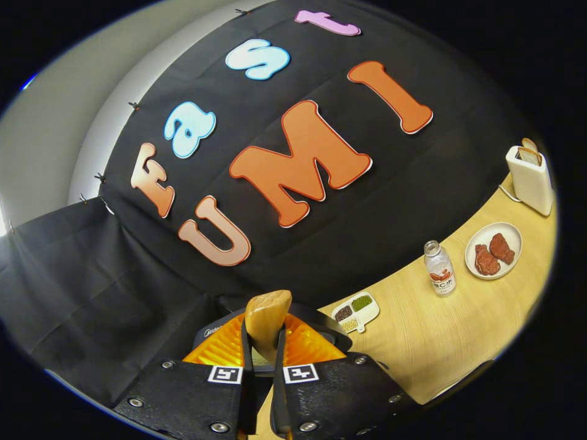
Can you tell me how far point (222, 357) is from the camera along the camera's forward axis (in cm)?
7.4

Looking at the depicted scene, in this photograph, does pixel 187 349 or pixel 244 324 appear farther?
pixel 187 349

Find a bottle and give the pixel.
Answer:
(438, 260)

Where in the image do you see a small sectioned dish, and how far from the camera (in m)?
(355, 311), 0.564 m

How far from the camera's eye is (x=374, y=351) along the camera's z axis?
0.378 meters

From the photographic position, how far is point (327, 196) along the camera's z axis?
599mm

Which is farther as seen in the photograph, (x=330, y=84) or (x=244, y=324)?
(x=330, y=84)

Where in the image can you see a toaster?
(530, 172)

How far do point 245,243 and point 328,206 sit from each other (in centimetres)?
34.8

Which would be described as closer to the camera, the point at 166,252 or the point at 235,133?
the point at 235,133

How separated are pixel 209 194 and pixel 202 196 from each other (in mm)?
32

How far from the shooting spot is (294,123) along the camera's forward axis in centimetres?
52.3

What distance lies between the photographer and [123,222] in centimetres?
80.3

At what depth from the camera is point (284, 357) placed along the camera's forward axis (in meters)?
0.081

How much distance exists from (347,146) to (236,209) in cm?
43.8

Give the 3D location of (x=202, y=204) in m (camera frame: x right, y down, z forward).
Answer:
(-0.343, -0.071, 0.686)

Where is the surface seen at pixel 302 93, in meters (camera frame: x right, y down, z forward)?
(0.045, -0.430, 0.480)

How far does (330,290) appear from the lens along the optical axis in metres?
0.745

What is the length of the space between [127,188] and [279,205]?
2.702ft

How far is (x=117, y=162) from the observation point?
2.251 feet
